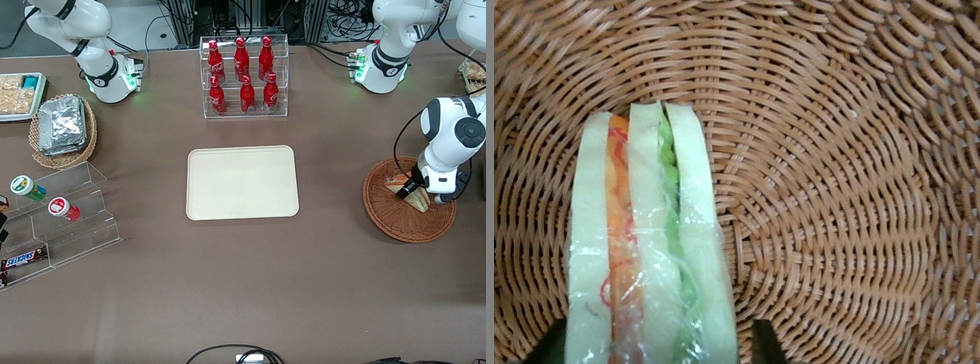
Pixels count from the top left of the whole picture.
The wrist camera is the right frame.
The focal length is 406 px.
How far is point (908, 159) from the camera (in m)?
0.185
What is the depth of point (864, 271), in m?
0.190
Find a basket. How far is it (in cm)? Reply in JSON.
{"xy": [862, 210], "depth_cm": 18.6}
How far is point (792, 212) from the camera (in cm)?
18.5
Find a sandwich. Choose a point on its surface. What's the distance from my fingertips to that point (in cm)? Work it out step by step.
Where the fingertips would meet: at (666, 334), depth ≈ 16.3 cm
Sandwich: at (643, 295), depth ≈ 11.9 cm
Ahead = object depth - fingertip depth = 11.9 - 16.3 = -4.4 cm
Right of the fingertips ≈ -0.3 cm
Down from the fingertips ≈ -2.6 cm
Distance = sqrt(ahead^2 + right^2 + down^2) = sqrt((-4.4)^2 + (-0.3)^2 + (-2.6)^2) = 5.1 cm
